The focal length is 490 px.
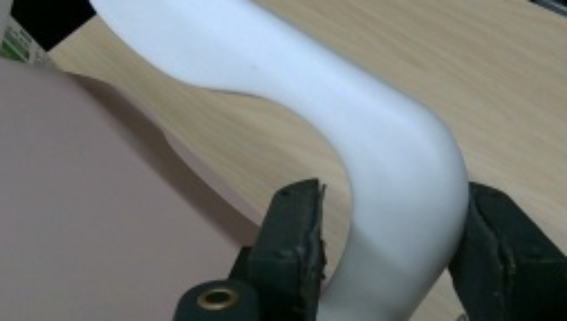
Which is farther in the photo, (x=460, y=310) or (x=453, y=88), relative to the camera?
(x=453, y=88)

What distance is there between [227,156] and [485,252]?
352mm

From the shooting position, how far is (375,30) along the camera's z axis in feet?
1.49

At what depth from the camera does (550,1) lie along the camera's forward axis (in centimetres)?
119.9

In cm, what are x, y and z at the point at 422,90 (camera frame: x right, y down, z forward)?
(11.8, -5.8, 40.3)

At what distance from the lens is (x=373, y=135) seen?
3.53 inches

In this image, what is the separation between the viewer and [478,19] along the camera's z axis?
428 mm

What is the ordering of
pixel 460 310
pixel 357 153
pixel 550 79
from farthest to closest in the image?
pixel 550 79 → pixel 460 310 → pixel 357 153

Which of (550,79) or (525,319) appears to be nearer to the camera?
(525,319)

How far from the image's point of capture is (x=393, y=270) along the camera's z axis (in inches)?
3.69

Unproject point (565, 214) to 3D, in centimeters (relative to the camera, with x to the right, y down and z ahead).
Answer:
(19.7, 3.7, 31.6)

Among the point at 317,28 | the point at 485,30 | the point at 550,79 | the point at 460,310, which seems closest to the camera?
the point at 460,310

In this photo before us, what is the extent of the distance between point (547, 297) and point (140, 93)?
18.26 inches

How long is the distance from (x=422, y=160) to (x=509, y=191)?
0.29m

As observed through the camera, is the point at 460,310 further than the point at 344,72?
Yes

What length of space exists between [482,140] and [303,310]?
1.072ft

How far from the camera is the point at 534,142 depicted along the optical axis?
350 mm

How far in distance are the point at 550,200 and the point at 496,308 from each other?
29.5 cm

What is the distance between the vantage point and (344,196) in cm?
37.1

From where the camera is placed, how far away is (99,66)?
20.83 inches

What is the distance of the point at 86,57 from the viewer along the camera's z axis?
54.3 centimetres

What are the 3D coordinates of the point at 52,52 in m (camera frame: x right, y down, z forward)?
(-0.244, -0.114, 0.561)

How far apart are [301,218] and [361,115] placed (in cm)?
2.2
